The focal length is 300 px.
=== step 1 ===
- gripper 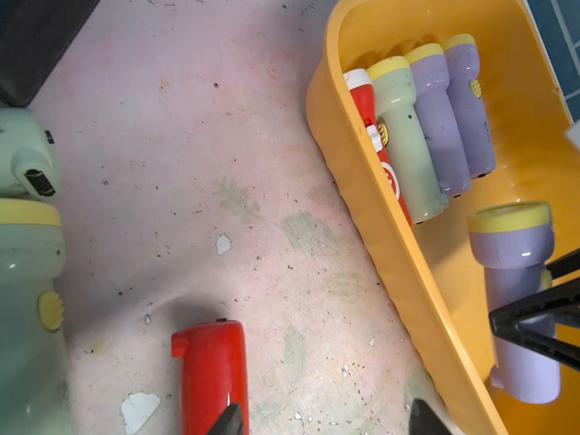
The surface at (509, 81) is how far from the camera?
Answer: That's 29.0 centimeters.
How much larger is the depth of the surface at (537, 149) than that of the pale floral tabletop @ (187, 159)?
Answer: Roughly 7.9 centimeters farther from the camera.
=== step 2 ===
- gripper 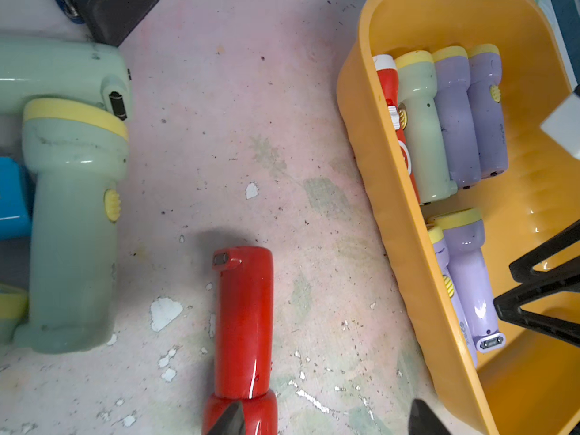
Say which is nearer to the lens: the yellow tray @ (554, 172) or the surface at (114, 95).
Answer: The surface at (114, 95), it seems.
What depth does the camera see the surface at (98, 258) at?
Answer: Close to 17.2 centimeters.
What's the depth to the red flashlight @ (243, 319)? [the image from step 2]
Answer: 18.3 centimeters from the camera.
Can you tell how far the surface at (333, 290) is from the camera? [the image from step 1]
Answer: Depth: 22.7 centimeters.
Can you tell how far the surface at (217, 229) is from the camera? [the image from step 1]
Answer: Estimated at 20.6 centimeters.
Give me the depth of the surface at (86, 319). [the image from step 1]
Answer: Maybe 17.5 centimeters.
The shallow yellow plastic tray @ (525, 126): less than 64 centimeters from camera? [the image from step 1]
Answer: yep
